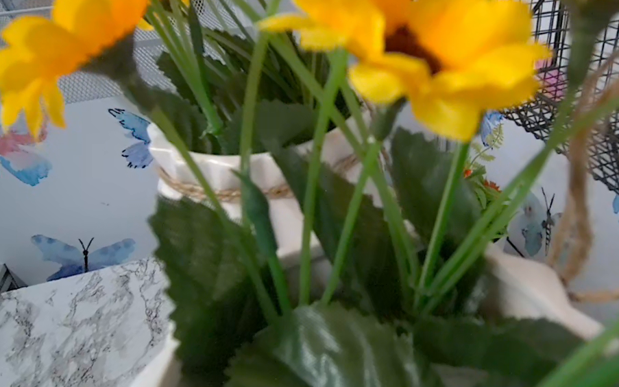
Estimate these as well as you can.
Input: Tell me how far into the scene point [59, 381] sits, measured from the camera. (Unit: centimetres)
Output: 57 cm
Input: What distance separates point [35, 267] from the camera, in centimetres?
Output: 79 cm
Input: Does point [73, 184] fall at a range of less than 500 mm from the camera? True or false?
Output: false
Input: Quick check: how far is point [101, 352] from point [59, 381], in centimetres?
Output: 5 cm
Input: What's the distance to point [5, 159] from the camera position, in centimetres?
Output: 71 cm
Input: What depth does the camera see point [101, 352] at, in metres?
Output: 0.59 m
